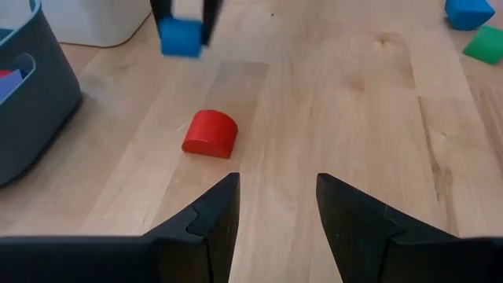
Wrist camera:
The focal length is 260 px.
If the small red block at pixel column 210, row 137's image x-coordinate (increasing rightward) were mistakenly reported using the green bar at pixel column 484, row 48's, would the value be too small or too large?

too large

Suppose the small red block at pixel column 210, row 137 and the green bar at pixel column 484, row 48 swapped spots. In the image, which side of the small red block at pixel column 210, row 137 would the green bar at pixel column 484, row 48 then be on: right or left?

left

